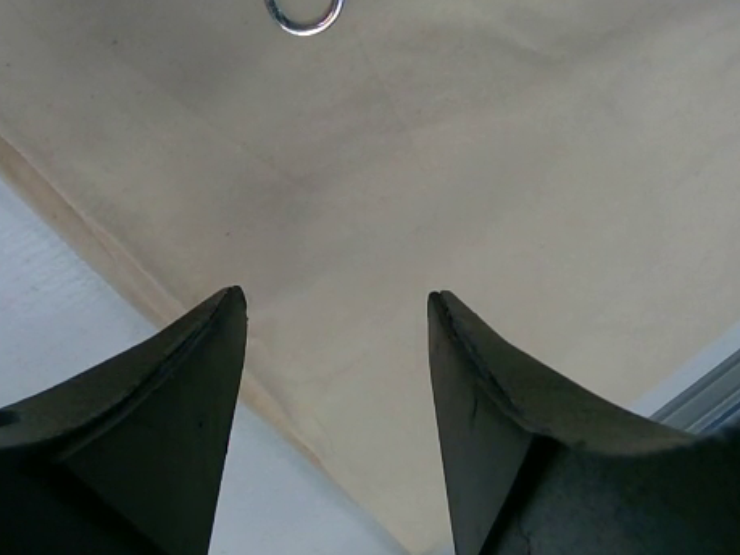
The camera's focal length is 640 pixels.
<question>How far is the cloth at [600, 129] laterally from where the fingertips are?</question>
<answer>Just about 0.114m to the right.</answer>
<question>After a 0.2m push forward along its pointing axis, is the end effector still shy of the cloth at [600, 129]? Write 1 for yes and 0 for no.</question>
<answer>0</answer>
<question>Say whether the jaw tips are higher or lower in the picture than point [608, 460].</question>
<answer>In the picture, the jaw tips appear higher than point [608, 460].</answer>
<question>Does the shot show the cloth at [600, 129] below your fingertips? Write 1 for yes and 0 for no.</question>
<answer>0.</answer>
